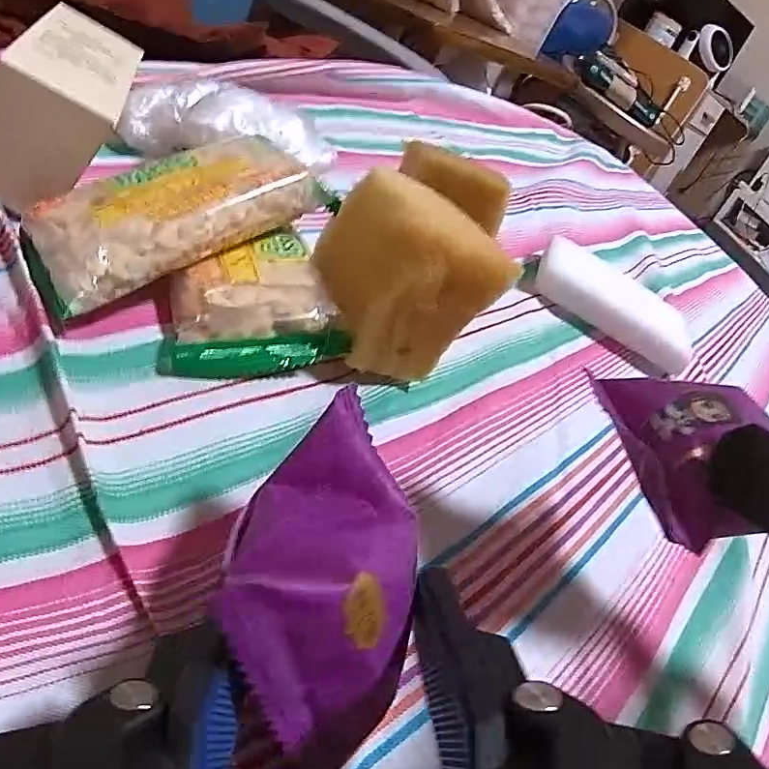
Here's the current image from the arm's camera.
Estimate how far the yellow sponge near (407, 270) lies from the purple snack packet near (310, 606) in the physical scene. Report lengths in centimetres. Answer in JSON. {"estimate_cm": 11.0}
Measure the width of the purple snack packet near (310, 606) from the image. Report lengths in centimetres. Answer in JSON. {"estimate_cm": 3.5}
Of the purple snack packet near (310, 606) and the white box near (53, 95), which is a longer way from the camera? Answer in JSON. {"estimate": "white box"}
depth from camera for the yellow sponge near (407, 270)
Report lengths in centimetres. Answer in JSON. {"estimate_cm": 17.1}
